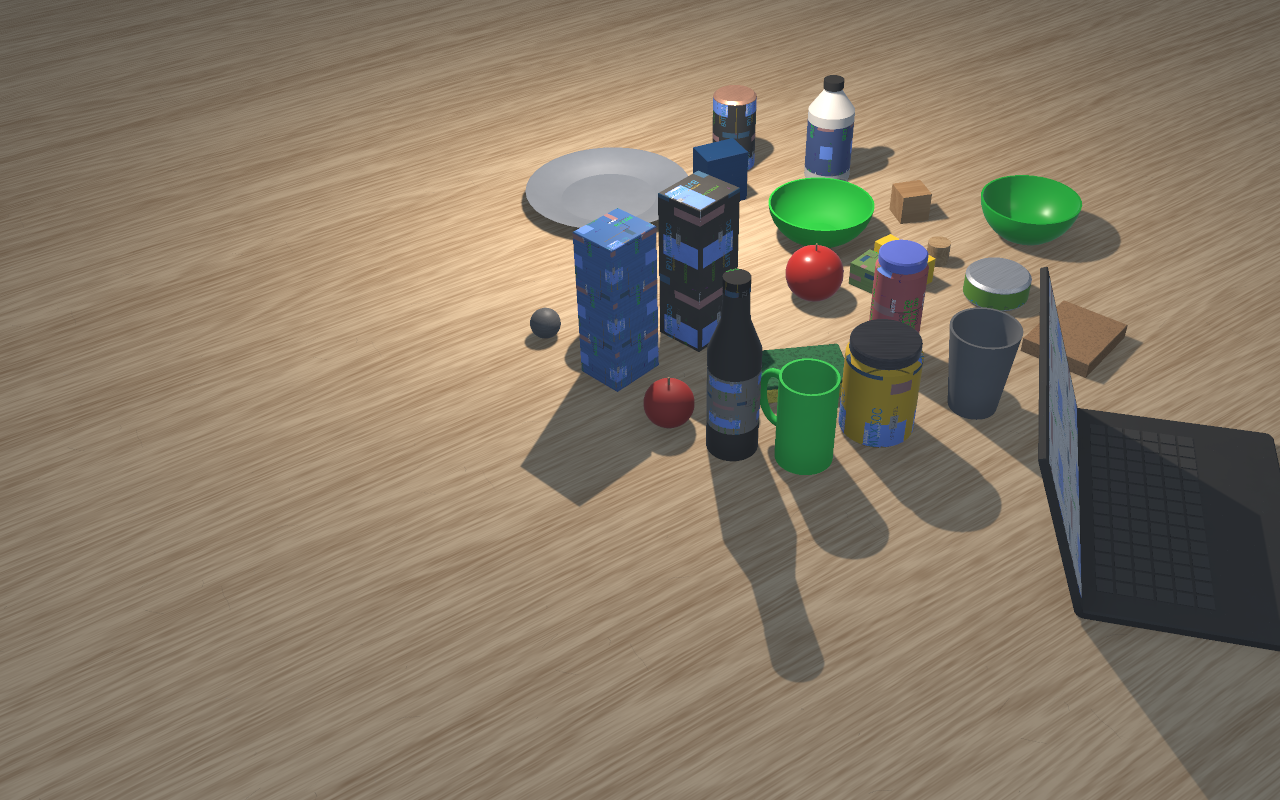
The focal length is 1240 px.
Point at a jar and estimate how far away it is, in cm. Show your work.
Location: (881, 383)
Edges: (871, 446), (889, 319)
Span in pixels = sqrt((889 - 871)**2 + (446 - 319)**2) = 128 px
Physical span ~ 14.6 cm
Depth = focal length * physical span / span in pixels = 1240 * 14.6 / 128 = 141.4 cm
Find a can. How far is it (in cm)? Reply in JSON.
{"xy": [997, 284], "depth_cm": 161.4}
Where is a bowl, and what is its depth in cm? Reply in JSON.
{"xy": [1029, 207], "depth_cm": 179.9}
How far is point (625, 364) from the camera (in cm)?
150.0
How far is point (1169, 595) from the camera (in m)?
1.223
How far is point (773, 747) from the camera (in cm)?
111.2
